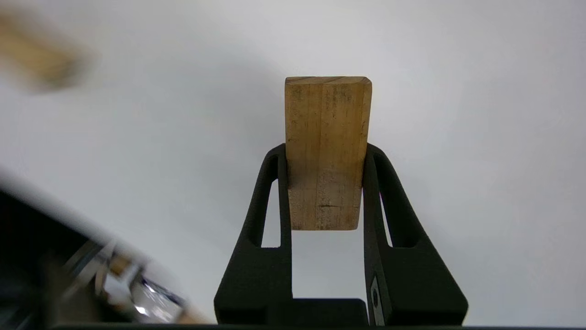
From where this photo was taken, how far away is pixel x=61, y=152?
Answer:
0.259 metres
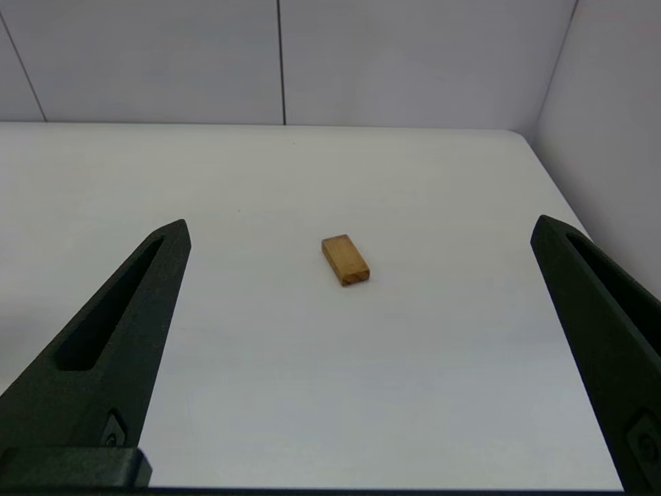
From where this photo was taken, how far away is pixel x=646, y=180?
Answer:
0.450 metres
